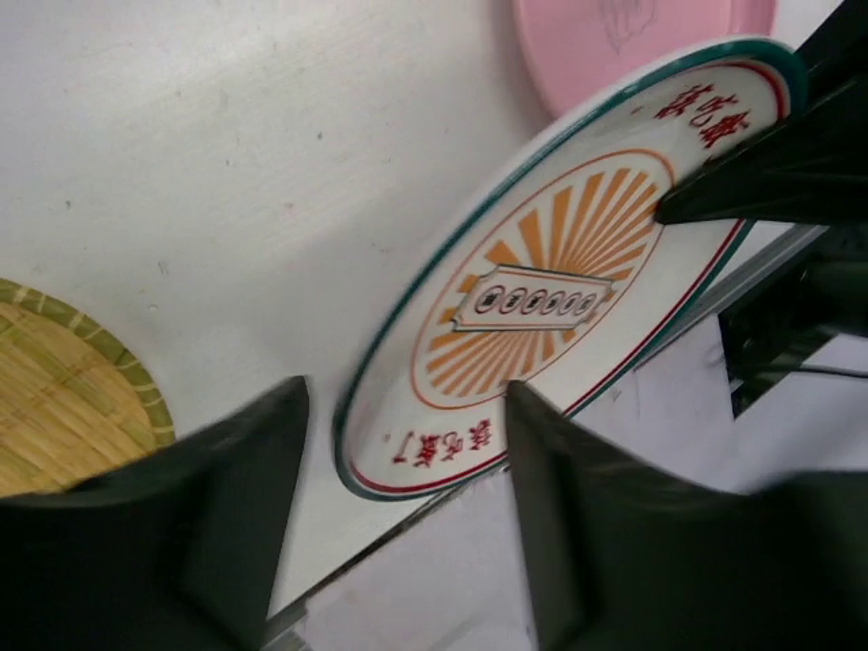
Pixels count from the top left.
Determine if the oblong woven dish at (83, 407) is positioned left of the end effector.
Yep.
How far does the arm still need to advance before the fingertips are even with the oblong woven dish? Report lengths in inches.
1.5 inches ahead.
